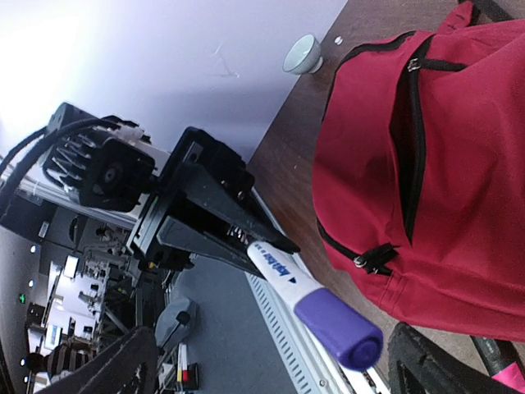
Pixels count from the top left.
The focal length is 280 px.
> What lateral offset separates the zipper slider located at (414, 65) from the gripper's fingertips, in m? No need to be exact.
0.13 m right
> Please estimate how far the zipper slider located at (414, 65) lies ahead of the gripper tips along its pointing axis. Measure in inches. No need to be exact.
7 in
